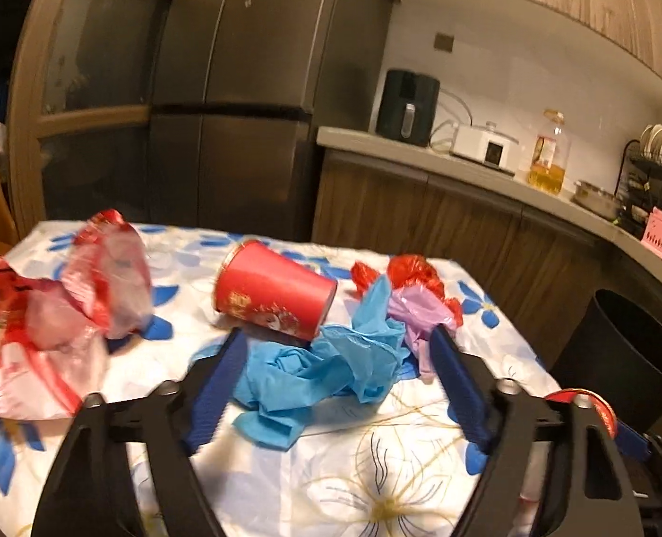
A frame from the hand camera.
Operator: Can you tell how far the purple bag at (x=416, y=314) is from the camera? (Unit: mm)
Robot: 231 mm
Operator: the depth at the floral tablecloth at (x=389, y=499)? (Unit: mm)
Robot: 122 mm
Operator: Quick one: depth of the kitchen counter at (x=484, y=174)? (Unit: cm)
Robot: 66.1 cm
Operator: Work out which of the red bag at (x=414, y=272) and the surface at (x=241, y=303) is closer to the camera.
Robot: the surface at (x=241, y=303)
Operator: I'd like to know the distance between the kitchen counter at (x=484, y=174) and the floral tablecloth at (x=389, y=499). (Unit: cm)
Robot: 75.9 cm
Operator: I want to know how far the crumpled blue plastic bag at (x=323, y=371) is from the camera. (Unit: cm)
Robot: 15.0 cm
